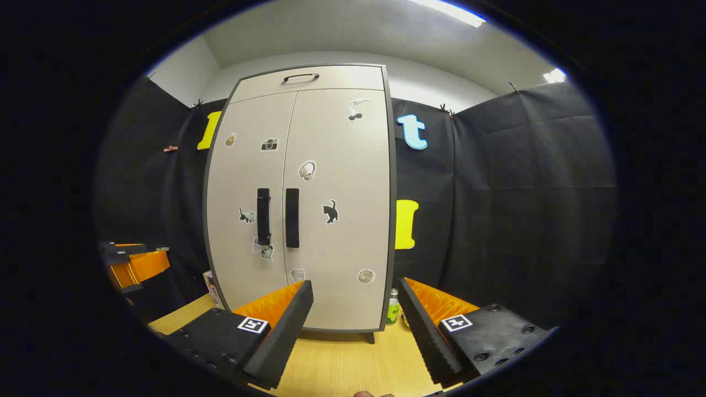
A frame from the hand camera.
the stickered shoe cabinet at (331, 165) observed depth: 395 millimetres
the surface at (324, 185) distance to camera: 394 millimetres
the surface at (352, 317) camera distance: 407 millimetres
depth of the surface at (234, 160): 382 millimetres
